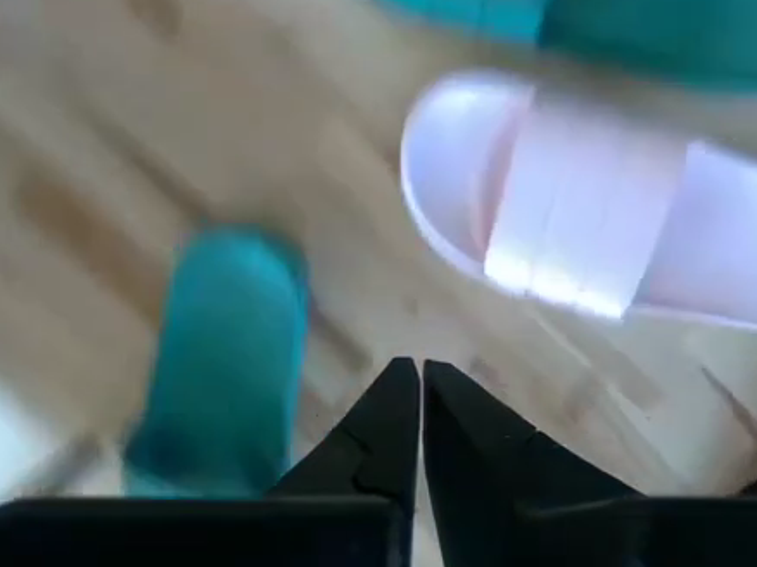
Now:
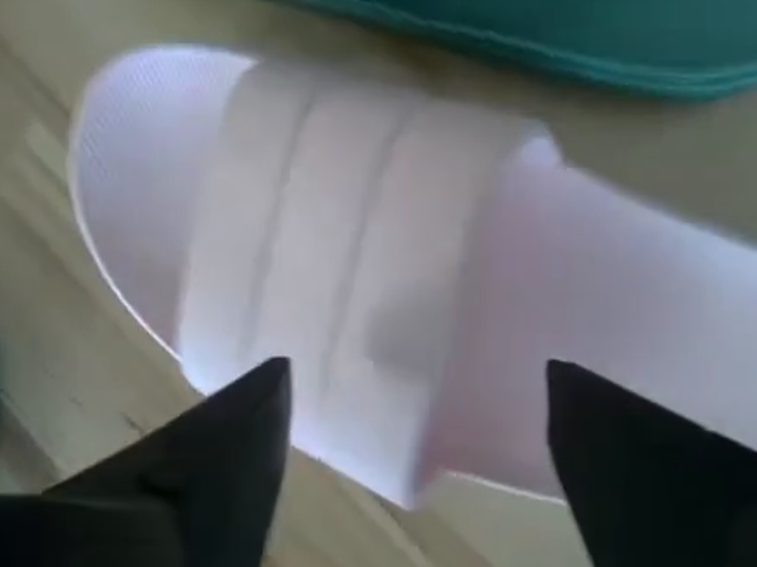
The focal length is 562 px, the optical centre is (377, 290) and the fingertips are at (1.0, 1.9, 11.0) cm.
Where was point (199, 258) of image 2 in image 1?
[506, 211]
